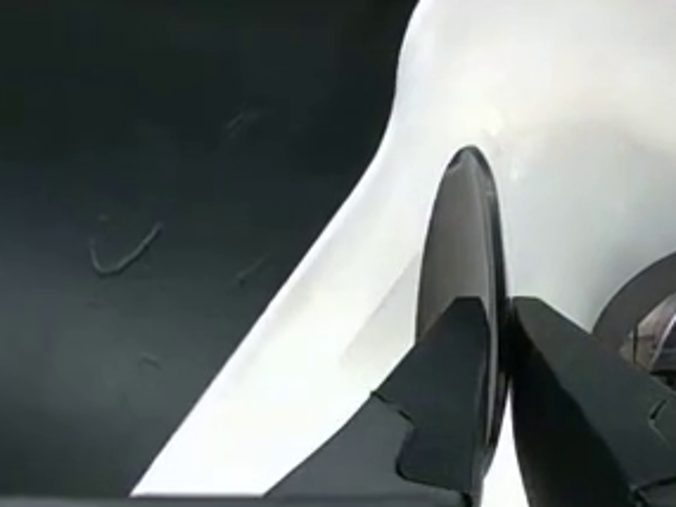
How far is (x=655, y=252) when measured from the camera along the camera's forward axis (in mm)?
156

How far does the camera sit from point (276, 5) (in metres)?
0.203

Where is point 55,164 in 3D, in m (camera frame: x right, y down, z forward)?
(-0.077, -0.025, 0.223)

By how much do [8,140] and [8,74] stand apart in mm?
19

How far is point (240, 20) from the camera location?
0.206 m

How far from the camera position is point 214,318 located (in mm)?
207

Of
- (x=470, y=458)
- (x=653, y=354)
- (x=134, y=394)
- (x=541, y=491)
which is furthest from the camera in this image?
(x=134, y=394)

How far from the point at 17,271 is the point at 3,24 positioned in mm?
71

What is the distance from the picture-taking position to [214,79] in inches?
8.18

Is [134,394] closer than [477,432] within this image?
No

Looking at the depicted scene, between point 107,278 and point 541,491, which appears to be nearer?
point 541,491

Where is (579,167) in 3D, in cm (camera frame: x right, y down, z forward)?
(4.9, -1.7, 15.1)

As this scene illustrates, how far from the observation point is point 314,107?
0.199 m

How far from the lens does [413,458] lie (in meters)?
0.064

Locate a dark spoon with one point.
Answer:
(470, 235)

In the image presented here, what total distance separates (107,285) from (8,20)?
0.083m

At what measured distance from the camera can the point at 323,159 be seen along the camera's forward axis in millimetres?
198
